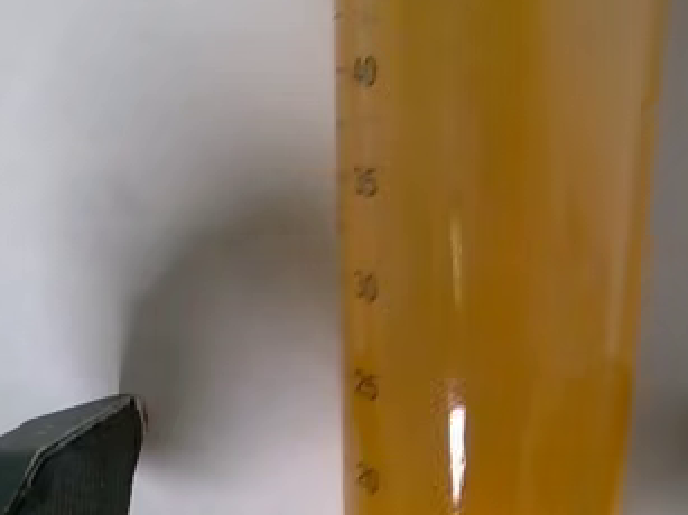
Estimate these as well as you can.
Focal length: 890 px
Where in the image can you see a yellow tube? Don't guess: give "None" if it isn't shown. (489, 321)
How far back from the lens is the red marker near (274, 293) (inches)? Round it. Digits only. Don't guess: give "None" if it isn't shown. None
